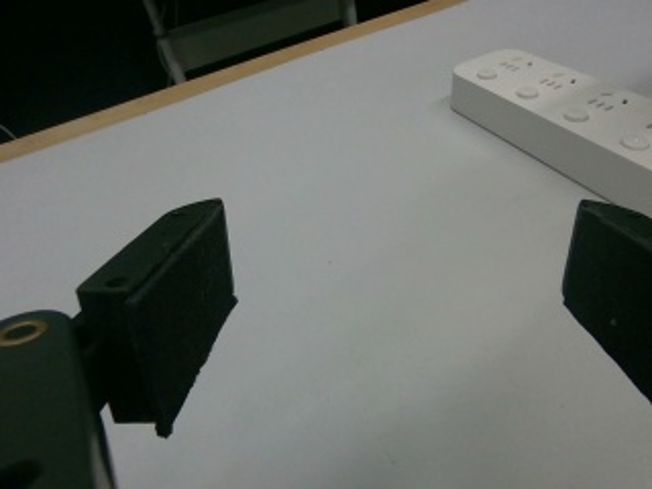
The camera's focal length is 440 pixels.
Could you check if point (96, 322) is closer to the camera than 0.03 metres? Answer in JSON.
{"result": false}
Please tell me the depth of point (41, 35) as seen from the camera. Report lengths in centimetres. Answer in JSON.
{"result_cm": 159.1}
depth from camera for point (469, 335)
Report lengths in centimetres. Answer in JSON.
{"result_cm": 20.6}
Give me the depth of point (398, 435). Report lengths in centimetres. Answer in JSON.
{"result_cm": 17.9}
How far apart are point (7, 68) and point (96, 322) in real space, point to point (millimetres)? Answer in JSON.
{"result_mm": 1988}
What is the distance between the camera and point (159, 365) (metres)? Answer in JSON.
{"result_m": 0.076}
